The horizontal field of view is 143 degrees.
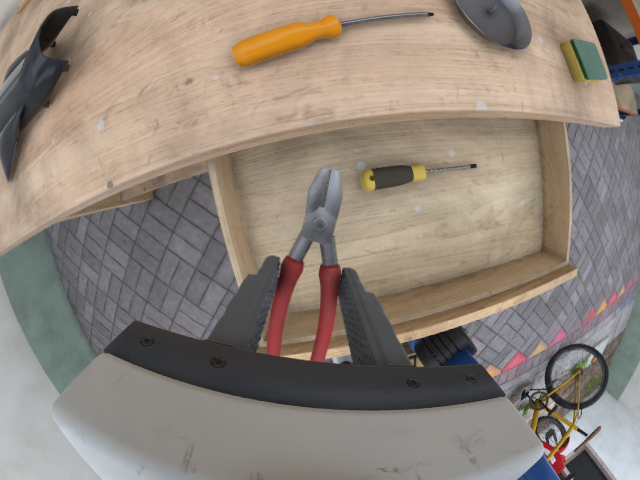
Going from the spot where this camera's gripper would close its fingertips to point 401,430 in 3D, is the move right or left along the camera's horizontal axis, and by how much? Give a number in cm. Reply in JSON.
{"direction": "right", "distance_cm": 2.8}

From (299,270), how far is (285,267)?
1.1cm

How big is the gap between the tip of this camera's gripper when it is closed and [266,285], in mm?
64

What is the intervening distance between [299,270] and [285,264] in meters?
0.011

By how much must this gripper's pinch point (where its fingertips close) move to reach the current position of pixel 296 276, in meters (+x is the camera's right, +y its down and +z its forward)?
(-0.009, -0.001, -0.014)

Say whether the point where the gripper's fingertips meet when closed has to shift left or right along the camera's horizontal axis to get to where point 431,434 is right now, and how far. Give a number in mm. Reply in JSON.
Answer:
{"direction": "right", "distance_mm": 36}

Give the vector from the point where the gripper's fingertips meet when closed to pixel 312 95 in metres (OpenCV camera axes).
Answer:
(0.002, -0.162, 0.005)

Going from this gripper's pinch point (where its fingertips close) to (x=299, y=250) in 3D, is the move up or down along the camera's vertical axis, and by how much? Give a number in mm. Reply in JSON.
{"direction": "up", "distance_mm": 21}

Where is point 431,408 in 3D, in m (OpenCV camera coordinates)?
(0.031, 0.047, 0.056)

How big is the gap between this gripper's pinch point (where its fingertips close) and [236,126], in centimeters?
15.2

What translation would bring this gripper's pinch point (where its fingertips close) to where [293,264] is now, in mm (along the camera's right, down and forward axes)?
(-11, -11, -17)

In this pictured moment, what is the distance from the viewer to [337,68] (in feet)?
0.670

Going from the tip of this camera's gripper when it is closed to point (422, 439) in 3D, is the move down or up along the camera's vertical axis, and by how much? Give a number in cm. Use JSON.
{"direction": "down", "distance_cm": 1.9}

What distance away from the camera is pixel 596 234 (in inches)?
46.92

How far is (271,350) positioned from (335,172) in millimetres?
157

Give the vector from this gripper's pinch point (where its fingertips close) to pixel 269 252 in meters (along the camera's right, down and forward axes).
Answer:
(-0.073, -0.009, 0.204)

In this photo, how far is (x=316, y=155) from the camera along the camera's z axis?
376 millimetres

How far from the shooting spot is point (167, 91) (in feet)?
0.663

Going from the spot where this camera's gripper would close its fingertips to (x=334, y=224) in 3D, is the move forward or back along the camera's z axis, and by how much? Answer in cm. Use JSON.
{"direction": "back", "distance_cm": 2.2}

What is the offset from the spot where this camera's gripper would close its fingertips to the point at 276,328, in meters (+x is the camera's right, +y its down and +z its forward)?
(-0.028, 0.045, -0.003)
